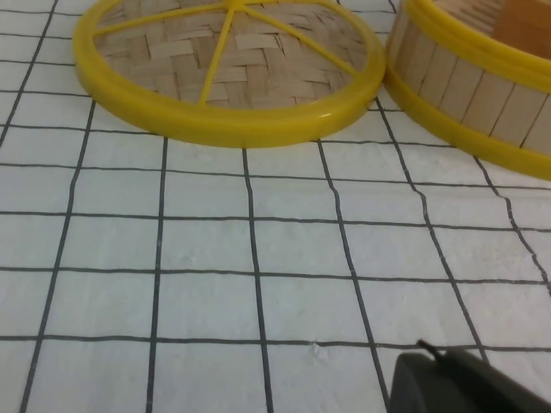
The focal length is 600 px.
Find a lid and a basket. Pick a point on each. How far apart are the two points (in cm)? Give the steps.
Lid: at (229, 60), depth ≈ 38.3 cm
Basket: at (494, 99), depth ≈ 35.0 cm
Offset across the image ≈ 15.6 cm
Depth offset = 38.3 − 35.0 = 3.3 cm
Straight-line distance = √(offset across the image² + depth offset²) = √(15.6² + 3.3²) = 15.9 cm
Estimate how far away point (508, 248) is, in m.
0.316
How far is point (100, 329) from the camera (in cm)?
26.0
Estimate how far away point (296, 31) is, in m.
0.408
